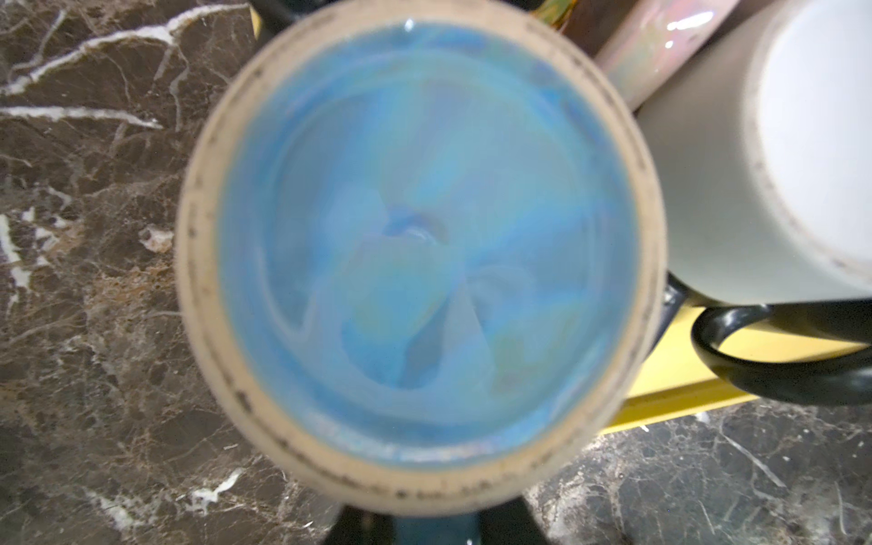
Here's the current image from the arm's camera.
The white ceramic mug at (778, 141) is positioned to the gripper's right.
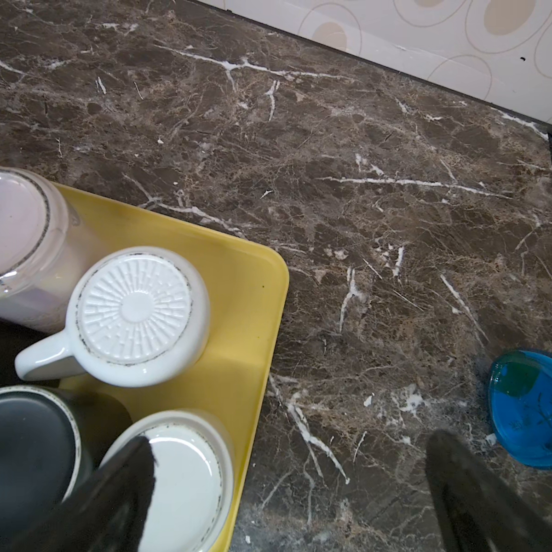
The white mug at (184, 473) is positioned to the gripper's left.
